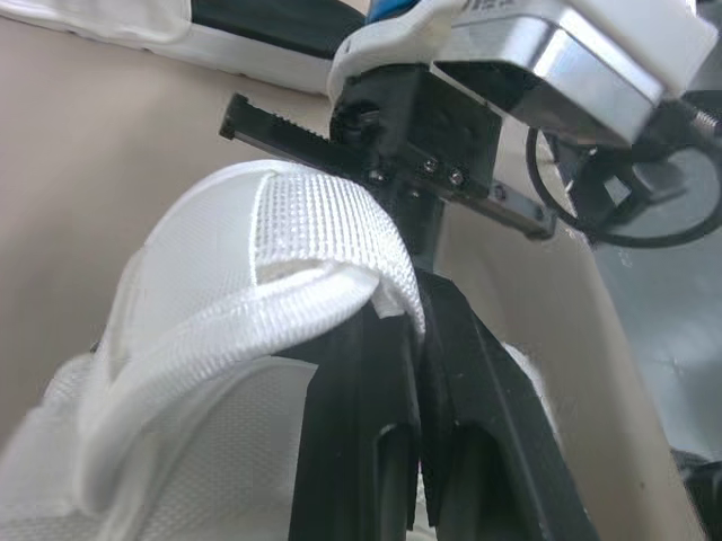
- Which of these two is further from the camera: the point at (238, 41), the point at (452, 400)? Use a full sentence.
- Comparing how far the point at (238, 41) and the point at (452, 400) are from the camera, the farther is the point at (238, 41).
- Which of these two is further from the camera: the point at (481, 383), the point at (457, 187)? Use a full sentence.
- Comparing how far the point at (481, 383) and the point at (457, 187) are from the camera, the farther is the point at (457, 187).
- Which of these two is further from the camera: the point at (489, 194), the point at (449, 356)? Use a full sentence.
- Comparing how far the point at (489, 194) and the point at (449, 356) are from the camera, the farther is the point at (489, 194).
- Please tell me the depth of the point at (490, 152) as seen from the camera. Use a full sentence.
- The point at (490, 152) sits 5.2 inches from the camera.
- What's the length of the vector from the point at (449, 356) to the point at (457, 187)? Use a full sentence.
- As the crow flies, the point at (449, 356) to the point at (457, 187) is 2.9 inches.
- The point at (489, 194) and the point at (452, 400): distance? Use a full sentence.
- The point at (452, 400) lies at a distance from the point at (489, 194) of about 3.6 inches.
